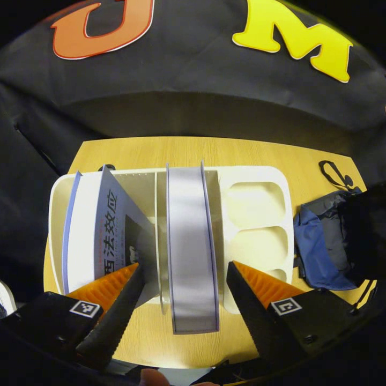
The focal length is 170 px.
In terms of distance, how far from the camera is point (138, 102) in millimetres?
361

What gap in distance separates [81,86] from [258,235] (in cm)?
51.1

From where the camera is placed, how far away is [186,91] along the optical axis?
34.3 cm

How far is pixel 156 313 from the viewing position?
0.251 metres

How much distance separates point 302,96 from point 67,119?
2.202 feet

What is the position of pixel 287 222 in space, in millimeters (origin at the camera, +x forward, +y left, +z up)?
(200, -127, -44)

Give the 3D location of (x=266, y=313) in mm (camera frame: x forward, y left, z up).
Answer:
(64, -41, -75)

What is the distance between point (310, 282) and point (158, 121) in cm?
63.4

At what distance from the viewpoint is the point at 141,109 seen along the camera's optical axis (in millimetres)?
385

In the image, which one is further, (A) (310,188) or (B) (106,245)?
(A) (310,188)

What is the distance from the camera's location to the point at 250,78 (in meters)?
0.297

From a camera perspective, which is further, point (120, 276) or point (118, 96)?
point (118, 96)

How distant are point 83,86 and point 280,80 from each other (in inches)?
18.98

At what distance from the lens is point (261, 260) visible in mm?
184

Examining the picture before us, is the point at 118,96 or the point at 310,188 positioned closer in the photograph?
the point at 118,96

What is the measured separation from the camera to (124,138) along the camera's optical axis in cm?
48.2

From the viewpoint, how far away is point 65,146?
0.474 metres
